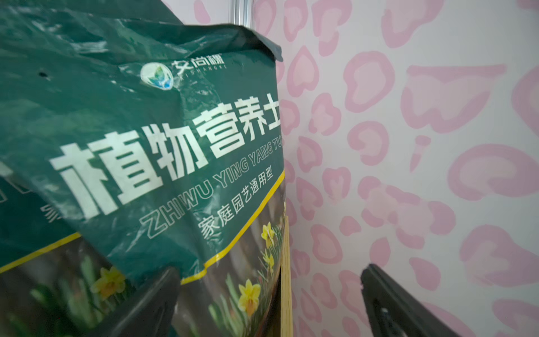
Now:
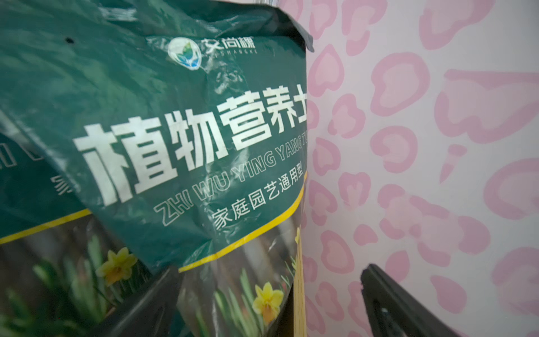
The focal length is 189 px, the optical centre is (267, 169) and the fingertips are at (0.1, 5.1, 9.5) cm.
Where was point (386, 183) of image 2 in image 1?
[365, 175]
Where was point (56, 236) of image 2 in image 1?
[50, 260]
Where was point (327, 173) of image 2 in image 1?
[311, 169]
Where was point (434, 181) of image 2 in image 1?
[405, 171]
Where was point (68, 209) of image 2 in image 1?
[59, 234]
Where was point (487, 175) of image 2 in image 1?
[449, 161]
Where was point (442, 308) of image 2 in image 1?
[421, 287]
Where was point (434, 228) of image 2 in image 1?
[409, 214]
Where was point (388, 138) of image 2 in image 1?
[363, 133]
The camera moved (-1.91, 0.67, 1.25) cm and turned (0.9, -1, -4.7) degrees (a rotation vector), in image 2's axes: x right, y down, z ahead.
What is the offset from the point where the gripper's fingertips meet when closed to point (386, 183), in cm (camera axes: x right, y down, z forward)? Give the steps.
Match in image 1: (365, 175)
Lens distortion: small
With the camera's turn undone = (365, 175) rotated by (-0.9, 1, 4.7) degrees = (368, 186)
Disparity in x = 368 - 386 = -18 px
Pixels from centre = 368 - 267 = 101 px
Depth = (focal length * move right - pixels from centre * move ahead) / disparity = (189 * (-1.91) - 101 * 1.25) / (-18) = (-360.99 - 126.25) / (-18) = -487.24 / (-18) = 27.1 cm
Right of the camera = (x - centre x) * depth / focal length = (386 - 267) * 27.1 / 189 = 17.1 cm
Down from the camera = (y - centre y) * depth / focal length = (183 - 169) * 27.1 / 189 = 2.0 cm
From the fingertips = (right, down, depth) - fingertips = (17.1, 2.0, 27.1) - (0.1, 5.1, 9.5) = (17.0, -3.1, 17.6) cm
Between the fingers? no
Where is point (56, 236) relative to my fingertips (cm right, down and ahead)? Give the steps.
Match in image 1: (50, 260)
Lens distortion: small
With the camera's turn undone = (50, 260) rotated by (-0.9, 1, 4.7) degrees = (49, 244)
Disparity in y = 244 - 236 = 8 px, too small to triangulate
Depth by eye ~ 10.3 cm
Right of the camera ~ -11.6 cm
Down from the camera ~ 3.4 cm
From the fingertips = (right, down, depth) - fingertips = (-11.6, 3.4, 10.3) - (0.1, 5.1, 9.5) = (-11.7, -1.7, 0.8) cm
Between the fingers? no
